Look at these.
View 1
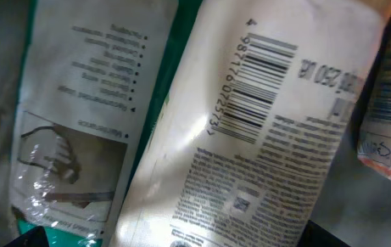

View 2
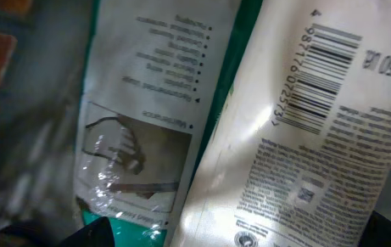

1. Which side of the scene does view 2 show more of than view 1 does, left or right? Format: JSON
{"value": "left"}
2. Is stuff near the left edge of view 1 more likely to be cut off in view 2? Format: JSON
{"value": "no"}
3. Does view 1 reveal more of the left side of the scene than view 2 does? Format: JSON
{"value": "no"}
